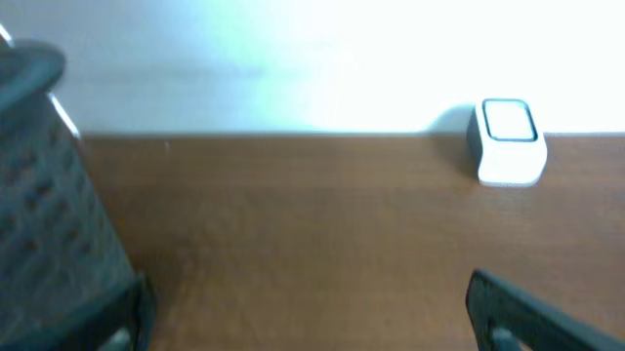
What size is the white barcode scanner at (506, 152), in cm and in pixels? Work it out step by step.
Real span ≈ 14.2 cm
Endpoints: (506, 98), (506, 185)
Span in pixels = 185 - 98 = 87 px
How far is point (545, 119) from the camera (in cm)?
58.7
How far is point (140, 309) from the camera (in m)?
0.086
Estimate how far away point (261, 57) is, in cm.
54.5
